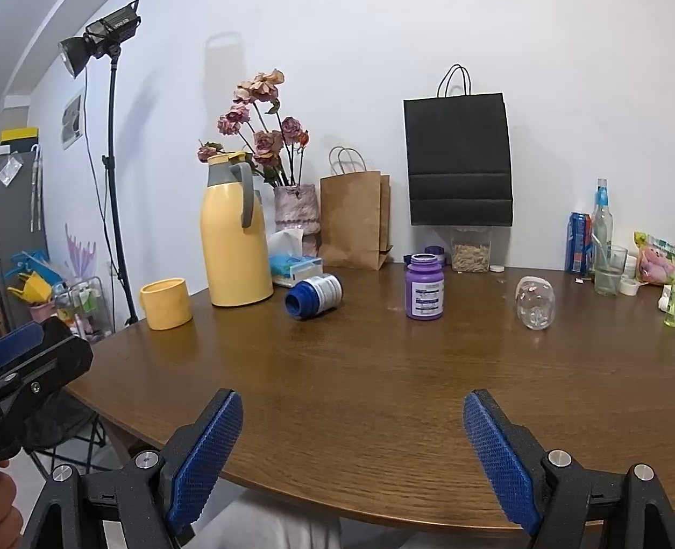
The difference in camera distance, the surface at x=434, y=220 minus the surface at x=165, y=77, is -341 millimeters.
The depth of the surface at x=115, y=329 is 1702 millimeters.
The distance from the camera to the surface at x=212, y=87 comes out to 1042 millimeters.
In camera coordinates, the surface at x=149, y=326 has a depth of 565 millimeters.
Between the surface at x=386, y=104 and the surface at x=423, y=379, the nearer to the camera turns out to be the surface at x=423, y=379.
